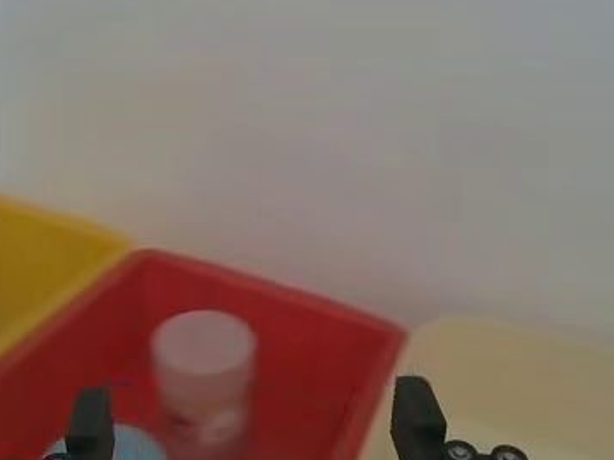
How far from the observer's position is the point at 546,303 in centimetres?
41.7

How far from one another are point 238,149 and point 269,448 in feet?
0.597

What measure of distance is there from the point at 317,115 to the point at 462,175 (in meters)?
0.089

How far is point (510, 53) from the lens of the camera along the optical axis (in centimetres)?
35.6

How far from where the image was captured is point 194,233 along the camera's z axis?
458 millimetres

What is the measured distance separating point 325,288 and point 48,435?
19.6cm

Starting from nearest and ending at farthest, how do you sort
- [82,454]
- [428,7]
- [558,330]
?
[82,454] < [428,7] < [558,330]

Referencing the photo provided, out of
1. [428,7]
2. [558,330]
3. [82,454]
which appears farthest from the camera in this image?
[558,330]

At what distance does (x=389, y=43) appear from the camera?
369 mm

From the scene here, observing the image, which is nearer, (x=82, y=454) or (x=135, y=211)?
(x=82, y=454)

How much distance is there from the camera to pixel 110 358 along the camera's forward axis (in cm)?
40.4

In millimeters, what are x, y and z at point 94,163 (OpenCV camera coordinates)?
(-147, -46, 454)

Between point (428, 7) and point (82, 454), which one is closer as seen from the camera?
point (82, 454)

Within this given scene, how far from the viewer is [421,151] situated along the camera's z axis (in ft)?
1.291

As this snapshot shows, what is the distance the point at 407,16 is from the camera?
36.0 cm

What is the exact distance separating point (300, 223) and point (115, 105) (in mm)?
143

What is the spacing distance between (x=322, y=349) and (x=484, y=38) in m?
0.192

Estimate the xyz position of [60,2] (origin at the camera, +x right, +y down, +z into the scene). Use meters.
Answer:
(-0.153, -0.142, 0.407)

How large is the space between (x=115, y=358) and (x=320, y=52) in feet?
0.728

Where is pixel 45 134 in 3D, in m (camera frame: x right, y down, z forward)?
(-0.183, -0.067, 0.454)

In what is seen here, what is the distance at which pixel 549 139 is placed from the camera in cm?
37.2

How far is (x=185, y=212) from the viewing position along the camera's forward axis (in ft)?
1.485
